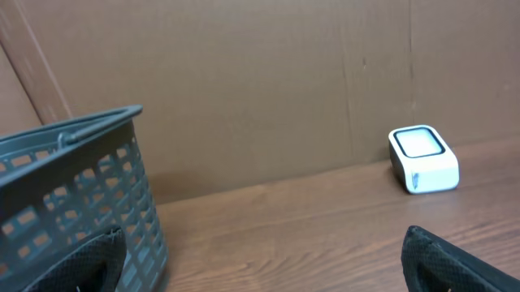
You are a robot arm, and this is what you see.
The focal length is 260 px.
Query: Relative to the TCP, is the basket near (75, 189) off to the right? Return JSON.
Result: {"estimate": false}
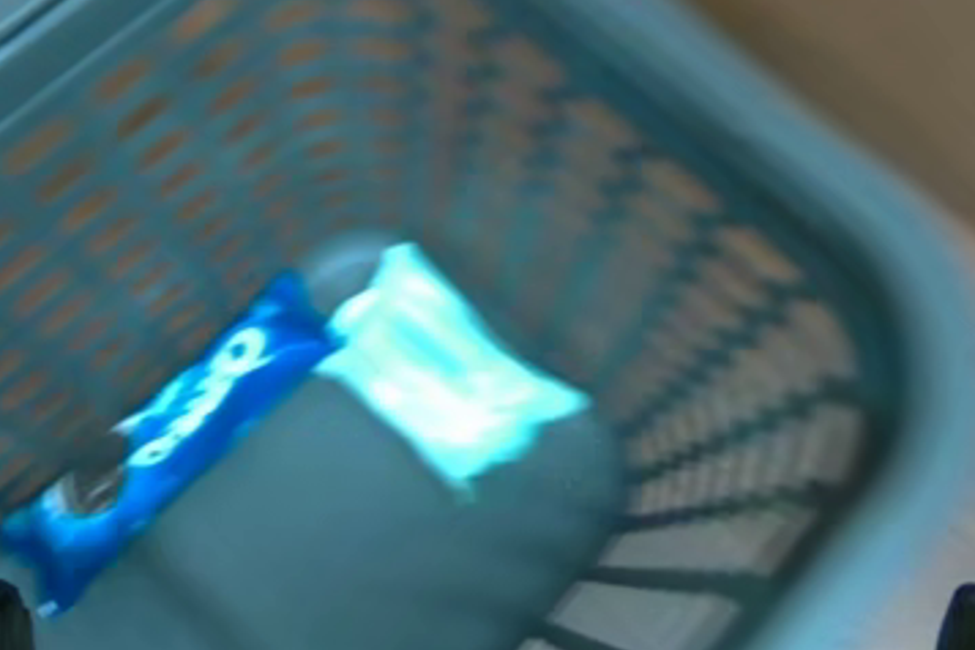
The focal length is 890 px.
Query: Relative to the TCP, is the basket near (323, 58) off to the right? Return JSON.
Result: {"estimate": false}
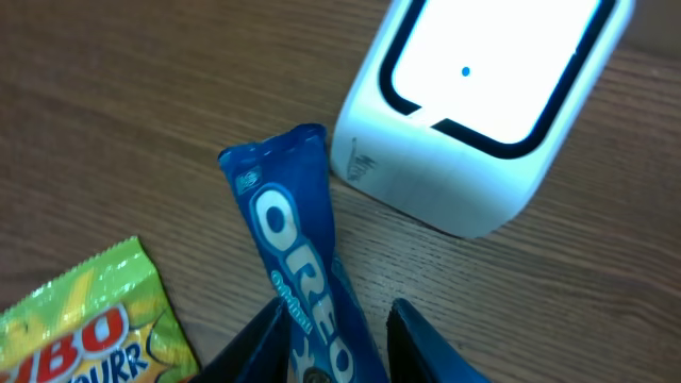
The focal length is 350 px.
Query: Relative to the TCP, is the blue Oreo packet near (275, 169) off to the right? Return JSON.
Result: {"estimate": false}
